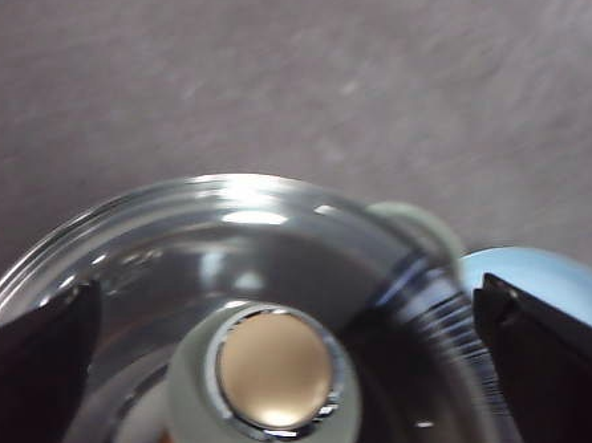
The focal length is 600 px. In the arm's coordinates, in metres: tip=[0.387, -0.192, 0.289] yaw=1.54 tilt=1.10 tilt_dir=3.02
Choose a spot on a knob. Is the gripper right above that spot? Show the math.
Knob: at (264, 387)
Going straight down, the gripper lands at: (244, 431)
Gap right in the image ≈ 0.006 m
Gap up in the image ≈ 0.013 m
Image right, in the arm's axes = (cos(yaw), sin(yaw)) = (cos(1.54), sin(1.54)) = (0.031, 1.000)
Image up, in the arm's axes = (-sin(yaw), cos(yaw)) = (-1.000, 0.031)
Move = gap right × image right + gap up × image up = 0.006 × (0.031, 1.000) + 0.013 × (-1.000, 0.031) = (-0.013, 0.006) m
New position = tip + move = (0.387, -0.192) + (-0.013, 0.006) = (0.374, -0.186) m
Length of the move = √((-0.013)² + 0.006²) = 0.014 m
Lined up (within 0.02 m)? 0.014 < 0.02, so yes
